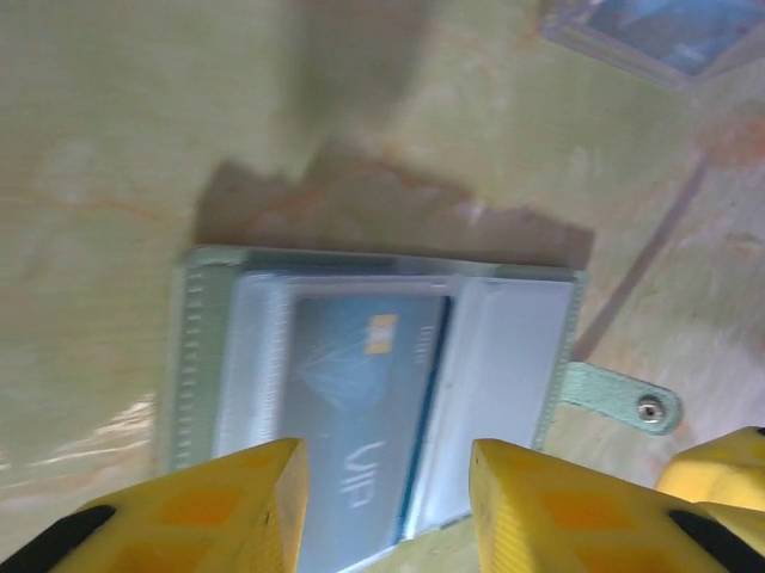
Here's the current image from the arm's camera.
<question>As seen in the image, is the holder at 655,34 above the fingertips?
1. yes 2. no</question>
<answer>1. yes</answer>
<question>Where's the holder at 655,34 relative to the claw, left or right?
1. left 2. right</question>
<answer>2. right</answer>
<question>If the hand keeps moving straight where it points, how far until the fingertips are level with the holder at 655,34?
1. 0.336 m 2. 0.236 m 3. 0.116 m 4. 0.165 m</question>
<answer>3. 0.116 m</answer>
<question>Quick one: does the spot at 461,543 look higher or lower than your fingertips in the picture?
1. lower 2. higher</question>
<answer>1. lower</answer>
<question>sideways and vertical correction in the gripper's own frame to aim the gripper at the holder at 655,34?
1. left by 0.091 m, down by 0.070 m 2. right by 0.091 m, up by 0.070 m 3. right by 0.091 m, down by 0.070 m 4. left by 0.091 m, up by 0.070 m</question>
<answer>2. right by 0.091 m, up by 0.070 m</answer>
